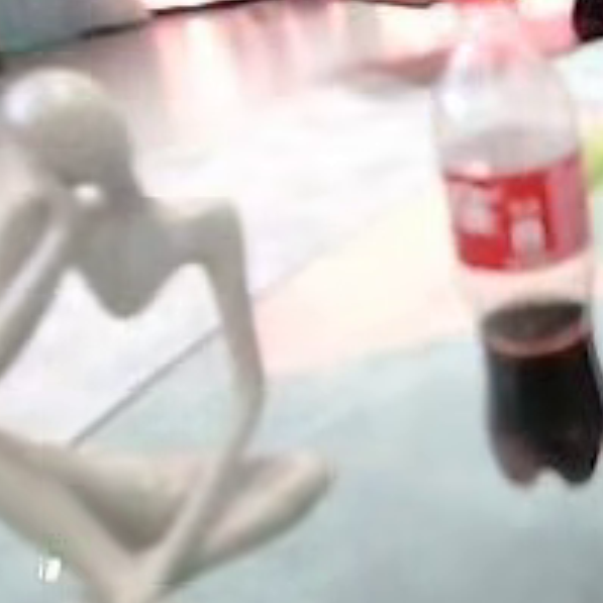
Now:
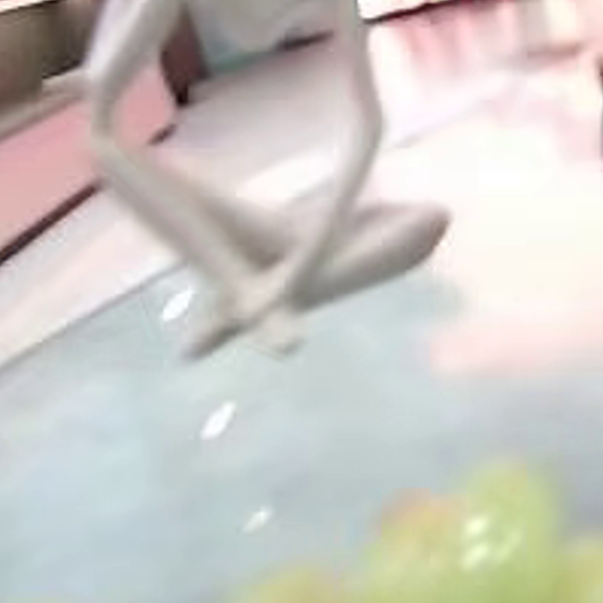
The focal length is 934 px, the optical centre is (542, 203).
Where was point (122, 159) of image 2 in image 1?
[12, 487]
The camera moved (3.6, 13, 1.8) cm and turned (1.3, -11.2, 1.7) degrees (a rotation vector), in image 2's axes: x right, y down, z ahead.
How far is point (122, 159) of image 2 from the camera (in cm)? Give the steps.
In image 1: (12, 487)
Lens distortion: small
With the camera's turn undone = (12, 487) rotated by (-1.3, 11.2, -1.7) degrees = (237, 498)
Parallax in y = 498 − 159 = 339 px
Pixels from centre = 498 − 203 = 295 px
Depth = (focal length × move down − pixels from centre × move ahead) / parallax = (934 × 13 − 295 × 1.8) / 339 = (12142 − 531) / 339 = 11611 / 339 = 34.3 cm
